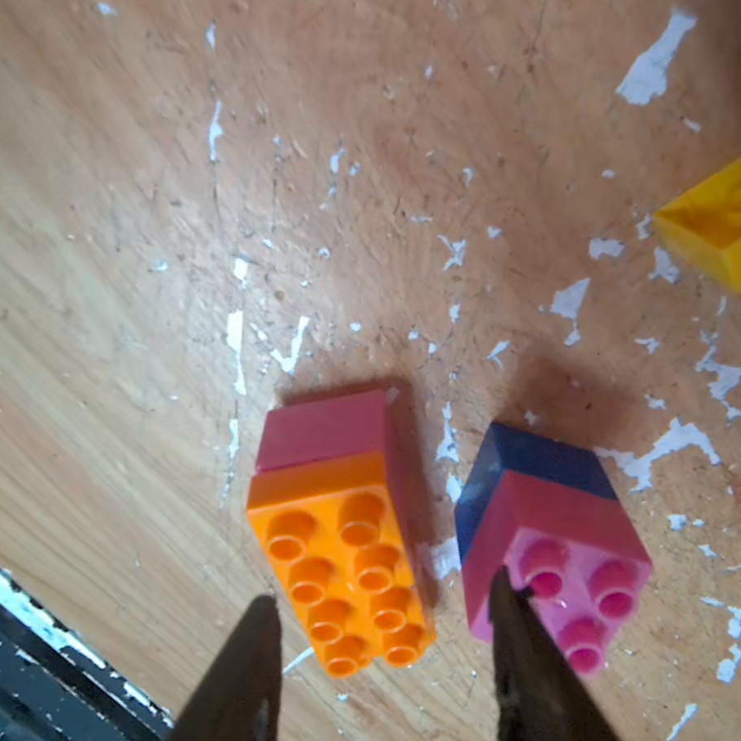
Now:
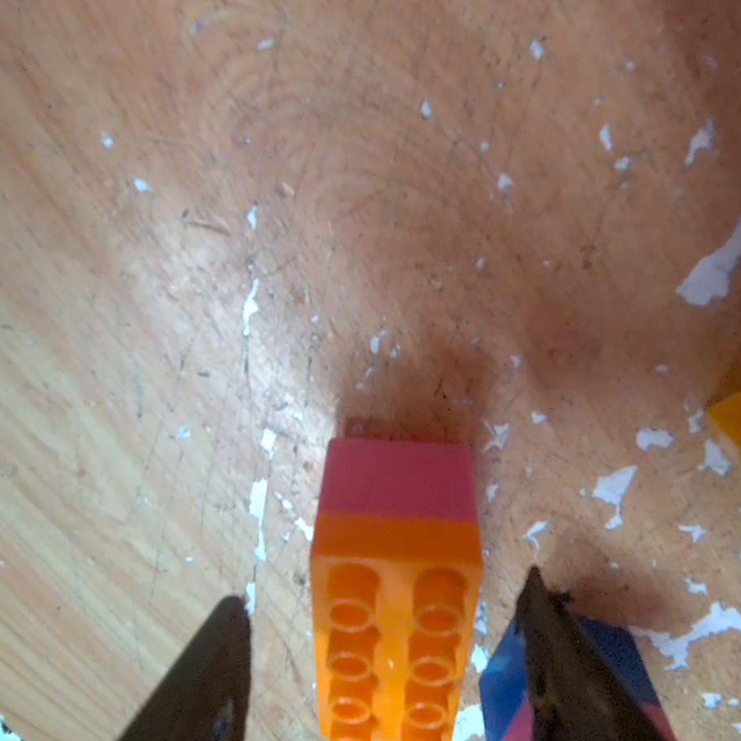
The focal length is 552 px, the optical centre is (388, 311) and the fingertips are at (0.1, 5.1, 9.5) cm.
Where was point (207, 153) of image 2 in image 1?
out of view
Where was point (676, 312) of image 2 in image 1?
[618, 113]
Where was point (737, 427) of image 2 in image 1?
[677, 217]
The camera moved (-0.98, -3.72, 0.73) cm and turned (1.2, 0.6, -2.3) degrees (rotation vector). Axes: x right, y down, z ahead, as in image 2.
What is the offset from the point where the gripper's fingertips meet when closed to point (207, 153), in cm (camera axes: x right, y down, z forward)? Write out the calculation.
Same point in image 1: out of view, so can't triangulate
Depth by eye ~ 11.1 cm
Right of the camera ~ -3.6 cm
Down from the camera ~ -3.0 cm
From the fingertips = (right, down, depth) - fingertips = (-3.6, -3.0, 11.1) - (0.1, 5.1, 9.5) = (-3.7, -8.1, 1.6) cm
Is that point where the fingertips would close? no
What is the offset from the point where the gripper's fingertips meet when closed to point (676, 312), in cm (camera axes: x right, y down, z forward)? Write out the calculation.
Same point in image 1: (618, 113)
Lens distortion: small
With the camera's turn undone = (618, 113) rotated by (-1.2, -0.6, 2.3) degrees = (617, 136)
Shift in y = 136 - 312 = -176 px
Pixels from centre = 136 - 311 = -175 px
Depth = (focal length * move down - pixels from centre * move ahead) / shift = (552 * (-3.72) - (-175) * 0.73) / (-176) = (-2053.44 - (-127.75)) / (-176) = -1925.69 / (-176) = 10.9 cm
Right of the camera = (x - centre x) * depth / focal length = (676 - 388) * 10.9 / 552 = 5.7 cm
Down from the camera = (y - centre y) * depth / focal length = (312 - 311) * 10.9 / 552 = 0.0 cm
From the fingertips = (right, down, depth) - fingertips = (5.7, 0.0, 10.9) - (0.1, 5.1, 9.5) = (5.6, -5.1, 1.4) cm
Is that point where the fingertips would close? no
